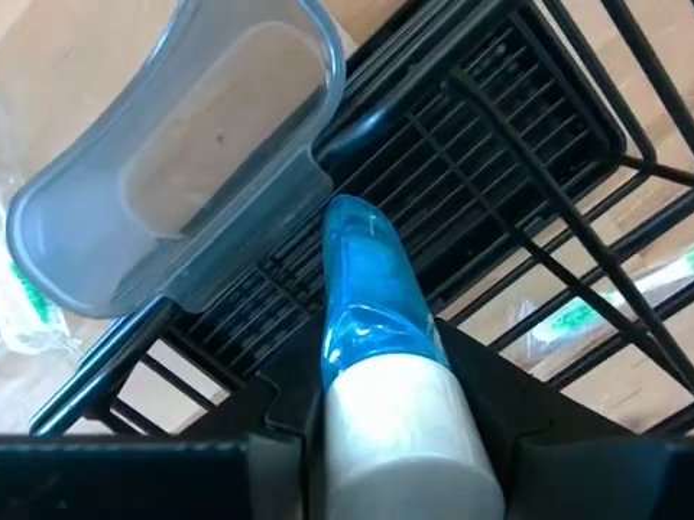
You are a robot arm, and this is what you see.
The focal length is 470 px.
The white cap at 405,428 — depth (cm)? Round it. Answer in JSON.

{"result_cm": 6}

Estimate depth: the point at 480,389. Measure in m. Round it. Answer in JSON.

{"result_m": 0.07}

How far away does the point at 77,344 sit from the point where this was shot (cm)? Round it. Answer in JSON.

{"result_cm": 18}

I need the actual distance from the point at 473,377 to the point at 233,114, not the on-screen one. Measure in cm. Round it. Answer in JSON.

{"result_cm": 9}

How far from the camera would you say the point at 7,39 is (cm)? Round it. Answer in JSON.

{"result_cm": 14}

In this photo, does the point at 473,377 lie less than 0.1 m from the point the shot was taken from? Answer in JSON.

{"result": true}

